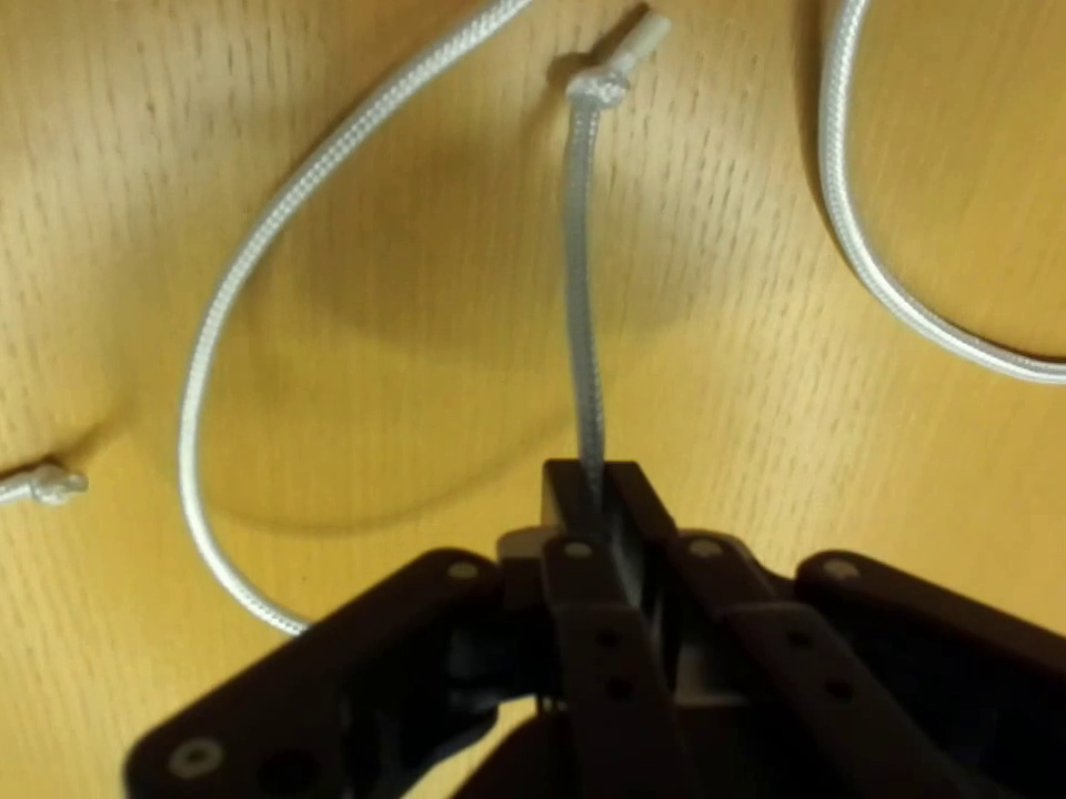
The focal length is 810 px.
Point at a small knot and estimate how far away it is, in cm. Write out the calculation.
Position in the image: (600, 84)
Endpoints: (568, 81), (628, 90)
Span in the image = √((628 - 568)² + (90 - 81)²) = 61 px
Physical span ≈ 1.4 cm
Depth = focal length · physical span / span in the image = 810 · 1.4 / 61 = 18.6 cm
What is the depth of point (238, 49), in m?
0.183
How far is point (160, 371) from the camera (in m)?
0.223
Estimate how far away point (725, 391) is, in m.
0.244
